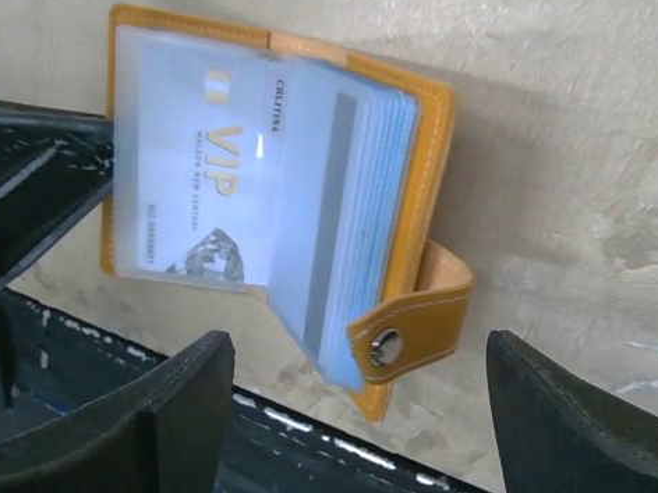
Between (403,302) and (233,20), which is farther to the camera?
(233,20)

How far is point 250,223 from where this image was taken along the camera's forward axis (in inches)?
8.45

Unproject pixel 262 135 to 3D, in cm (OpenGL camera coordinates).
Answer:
(-2.2, 3.6, -20.5)

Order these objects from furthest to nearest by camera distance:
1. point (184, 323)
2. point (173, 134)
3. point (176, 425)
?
point (184, 323) > point (173, 134) > point (176, 425)

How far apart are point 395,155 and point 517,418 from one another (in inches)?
2.99

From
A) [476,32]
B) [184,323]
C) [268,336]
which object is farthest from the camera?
[184,323]

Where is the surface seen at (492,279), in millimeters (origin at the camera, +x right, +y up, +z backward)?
(54, -11, -197)

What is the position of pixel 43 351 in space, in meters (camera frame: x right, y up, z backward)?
(-0.166, -0.062, -0.359)

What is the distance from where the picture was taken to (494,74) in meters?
0.182

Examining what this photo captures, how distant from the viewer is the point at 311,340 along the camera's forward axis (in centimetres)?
19.4

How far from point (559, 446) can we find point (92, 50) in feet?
0.852

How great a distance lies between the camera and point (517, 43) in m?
0.176

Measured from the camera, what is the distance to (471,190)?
19.4 centimetres

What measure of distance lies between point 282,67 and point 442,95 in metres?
0.063

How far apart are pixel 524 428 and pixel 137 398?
0.071 m

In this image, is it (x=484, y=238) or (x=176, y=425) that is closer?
(x=176, y=425)

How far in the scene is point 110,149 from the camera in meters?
0.225

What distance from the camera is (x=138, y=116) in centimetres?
20.9

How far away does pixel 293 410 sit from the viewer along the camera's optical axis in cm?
26.5

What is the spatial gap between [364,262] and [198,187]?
2.89 inches

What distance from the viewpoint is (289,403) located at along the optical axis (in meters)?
0.265

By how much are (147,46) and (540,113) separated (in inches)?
4.94

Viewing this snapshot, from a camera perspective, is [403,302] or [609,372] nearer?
[403,302]
